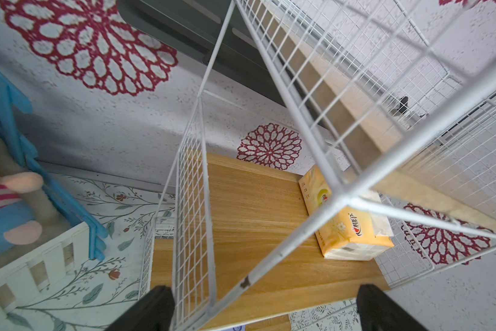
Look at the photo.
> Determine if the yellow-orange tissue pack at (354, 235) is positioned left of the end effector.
No.
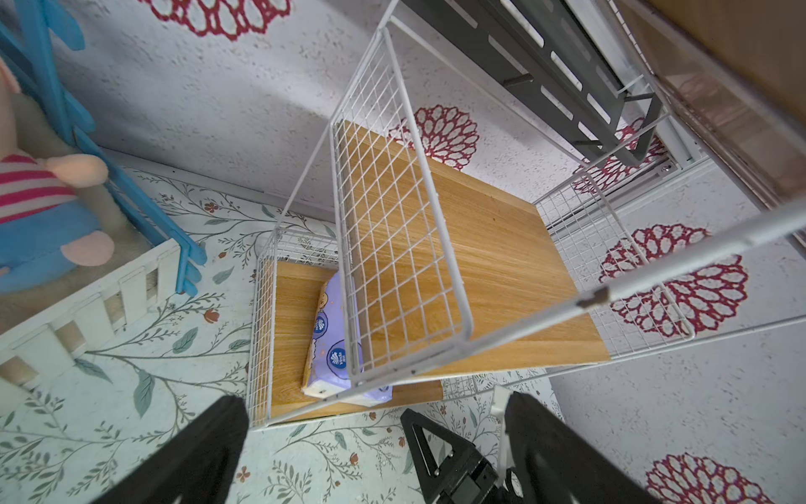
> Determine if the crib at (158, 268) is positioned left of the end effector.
Yes.
